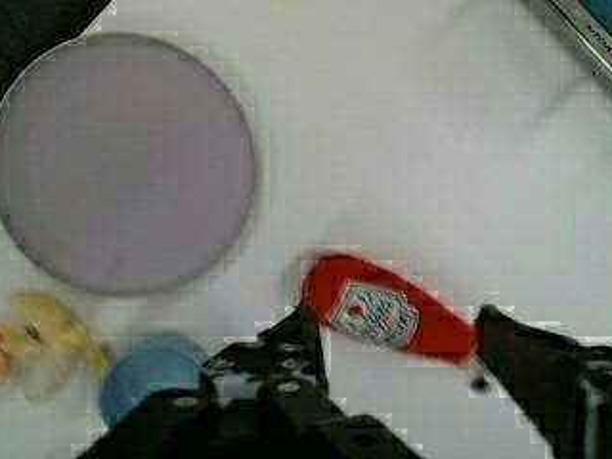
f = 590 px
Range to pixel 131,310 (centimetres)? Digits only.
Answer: 56.1
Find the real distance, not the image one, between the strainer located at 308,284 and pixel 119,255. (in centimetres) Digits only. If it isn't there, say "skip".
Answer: skip
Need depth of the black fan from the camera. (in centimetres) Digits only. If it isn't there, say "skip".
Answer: skip
